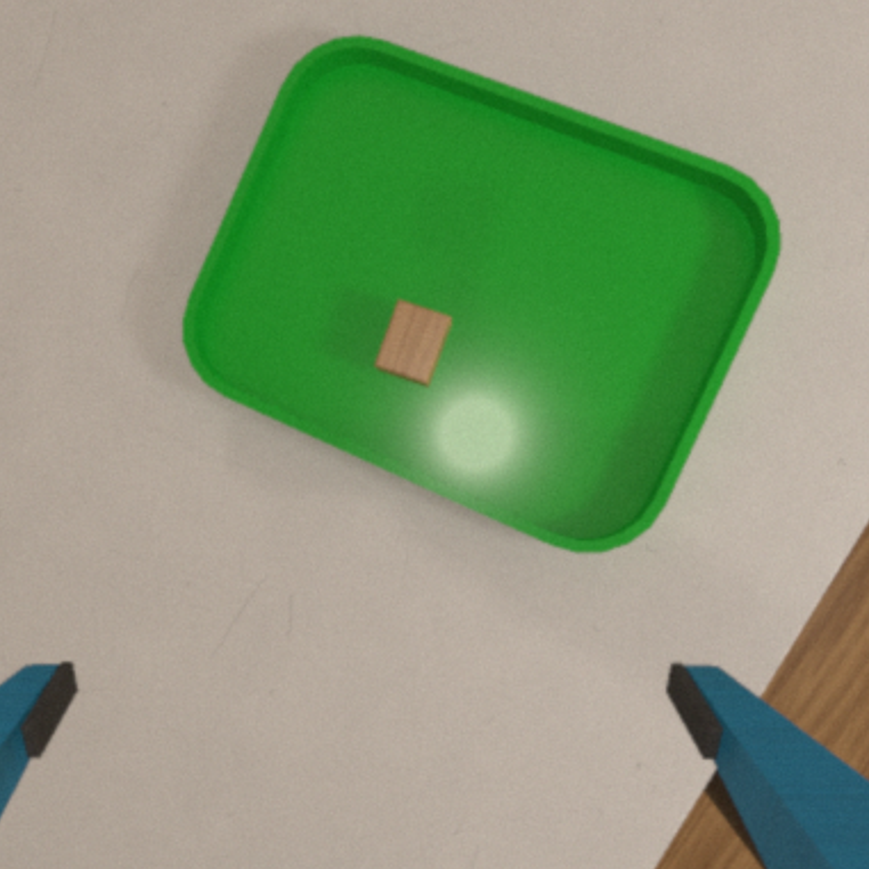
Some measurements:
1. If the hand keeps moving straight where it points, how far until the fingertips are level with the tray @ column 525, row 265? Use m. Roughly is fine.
About 0.26 m.
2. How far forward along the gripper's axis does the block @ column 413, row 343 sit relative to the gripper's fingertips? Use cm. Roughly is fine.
Something like 23 cm.
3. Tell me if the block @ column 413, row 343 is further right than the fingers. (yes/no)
yes
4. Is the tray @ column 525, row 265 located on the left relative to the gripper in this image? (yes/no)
no
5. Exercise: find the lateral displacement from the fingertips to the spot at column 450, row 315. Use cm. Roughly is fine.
Roughly 4 cm to the right.
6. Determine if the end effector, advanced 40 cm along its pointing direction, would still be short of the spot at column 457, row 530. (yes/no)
no
